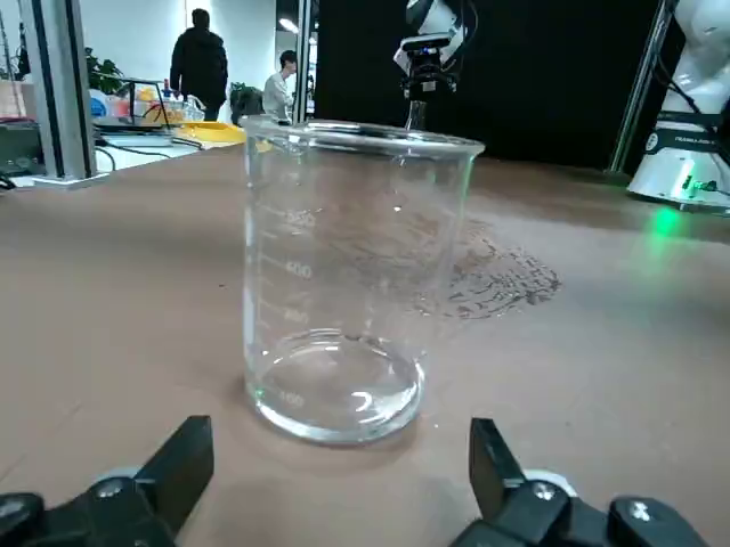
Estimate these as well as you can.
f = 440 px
the point at 180,481 distance from viewpoint: 12 cm
deeper object, the point at 622,367 vs the point at 389,49: the point at 389,49
camera-to-point at 395,105 distance: 157 cm
